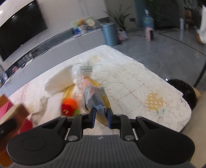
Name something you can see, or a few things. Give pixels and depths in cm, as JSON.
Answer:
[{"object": "orange crocheted toy", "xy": [69, 106], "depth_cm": 22.1}]

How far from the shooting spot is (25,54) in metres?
1.370

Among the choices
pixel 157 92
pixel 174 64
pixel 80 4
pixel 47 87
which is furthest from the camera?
pixel 80 4

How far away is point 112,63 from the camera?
382 millimetres

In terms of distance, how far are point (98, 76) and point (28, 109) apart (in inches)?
12.89

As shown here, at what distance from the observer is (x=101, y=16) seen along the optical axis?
1.552 metres

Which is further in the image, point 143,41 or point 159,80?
point 143,41

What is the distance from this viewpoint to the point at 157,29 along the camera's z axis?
1880 mm

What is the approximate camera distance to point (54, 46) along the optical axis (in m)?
1.467

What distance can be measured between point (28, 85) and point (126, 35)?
1.730 metres

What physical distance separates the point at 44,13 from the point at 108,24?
1202mm

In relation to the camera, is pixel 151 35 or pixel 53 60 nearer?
pixel 151 35

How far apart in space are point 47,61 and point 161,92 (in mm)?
1746

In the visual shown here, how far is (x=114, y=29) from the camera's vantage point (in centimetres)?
137.5

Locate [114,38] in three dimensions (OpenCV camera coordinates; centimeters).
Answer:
(20.7, -81.2, 146.4)

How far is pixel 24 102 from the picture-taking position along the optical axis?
1.165 ft

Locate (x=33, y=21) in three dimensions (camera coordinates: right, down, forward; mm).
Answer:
(-1166, -1109, 1045)

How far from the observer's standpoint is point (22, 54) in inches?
53.03
